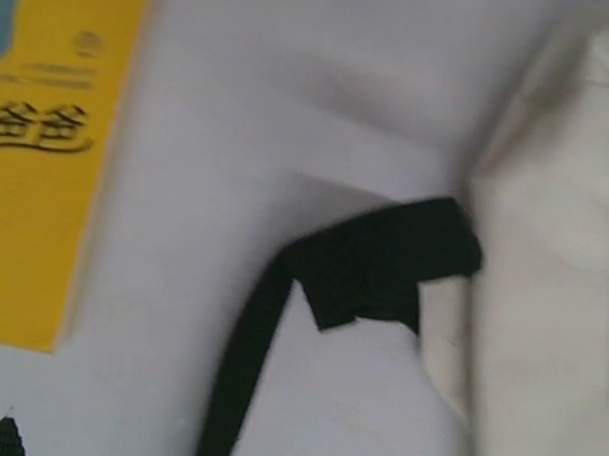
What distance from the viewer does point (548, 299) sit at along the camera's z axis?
238 millimetres

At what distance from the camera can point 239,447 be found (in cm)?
23.9

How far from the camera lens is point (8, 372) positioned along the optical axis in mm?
227

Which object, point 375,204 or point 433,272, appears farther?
point 375,204

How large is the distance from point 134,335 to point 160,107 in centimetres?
8.5

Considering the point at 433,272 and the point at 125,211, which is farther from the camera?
the point at 125,211

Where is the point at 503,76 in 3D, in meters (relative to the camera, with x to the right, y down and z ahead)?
(0.083, -0.063, 0.261)

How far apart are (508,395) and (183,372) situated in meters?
0.12

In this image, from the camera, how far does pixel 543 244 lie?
235mm

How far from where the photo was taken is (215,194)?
0.24 metres

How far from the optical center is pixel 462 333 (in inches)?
9.44

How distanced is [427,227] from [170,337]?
107 millimetres

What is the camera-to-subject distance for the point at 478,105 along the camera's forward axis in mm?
259

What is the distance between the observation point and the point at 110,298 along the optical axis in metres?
0.23

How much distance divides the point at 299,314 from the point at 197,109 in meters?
0.09

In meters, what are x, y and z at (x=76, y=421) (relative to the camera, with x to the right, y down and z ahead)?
(-0.081, 0.069, 0.230)

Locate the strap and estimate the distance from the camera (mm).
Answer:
(348, 267), 184 mm
